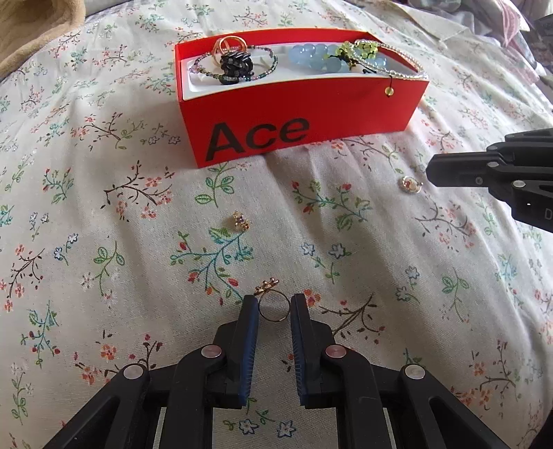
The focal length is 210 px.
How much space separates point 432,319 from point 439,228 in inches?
2.59

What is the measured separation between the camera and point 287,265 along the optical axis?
141mm

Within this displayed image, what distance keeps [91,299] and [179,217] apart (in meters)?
0.076

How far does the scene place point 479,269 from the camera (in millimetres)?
135

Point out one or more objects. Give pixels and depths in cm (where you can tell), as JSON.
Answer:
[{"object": "thin gold ring", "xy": [274, 310]}, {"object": "small gold earring", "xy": [241, 219], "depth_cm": 14.5}, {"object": "sheet", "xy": [410, 183], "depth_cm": 16.9}]

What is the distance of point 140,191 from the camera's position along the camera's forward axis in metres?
0.151

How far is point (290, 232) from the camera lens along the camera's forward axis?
150 mm

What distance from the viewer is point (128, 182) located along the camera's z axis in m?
0.153

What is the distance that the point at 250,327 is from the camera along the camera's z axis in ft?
0.297

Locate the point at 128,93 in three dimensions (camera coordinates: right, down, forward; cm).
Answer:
(-15.4, -14.4, 20.1)

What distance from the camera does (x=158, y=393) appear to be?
0.198 feet

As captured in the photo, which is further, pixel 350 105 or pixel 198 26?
pixel 198 26

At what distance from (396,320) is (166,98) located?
9.92 inches

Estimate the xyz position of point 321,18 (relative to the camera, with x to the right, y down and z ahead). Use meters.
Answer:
(0.077, -0.374, 0.322)

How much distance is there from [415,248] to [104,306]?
191 millimetres

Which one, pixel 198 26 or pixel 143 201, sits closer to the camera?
pixel 143 201

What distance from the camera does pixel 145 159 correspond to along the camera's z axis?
6.46 inches
